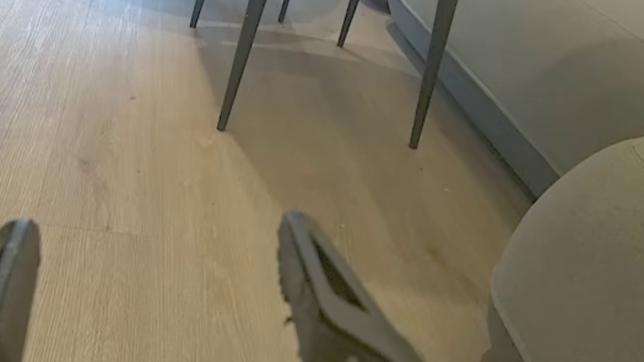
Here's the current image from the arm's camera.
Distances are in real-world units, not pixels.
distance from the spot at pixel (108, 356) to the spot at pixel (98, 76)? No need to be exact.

Approximately 67 centimetres.

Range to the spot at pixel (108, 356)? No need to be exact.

Roughly 65 centimetres from the viewpoint.

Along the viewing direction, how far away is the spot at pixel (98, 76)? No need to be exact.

About 114 centimetres.

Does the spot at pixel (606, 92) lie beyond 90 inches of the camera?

No

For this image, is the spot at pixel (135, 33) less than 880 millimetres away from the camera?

No

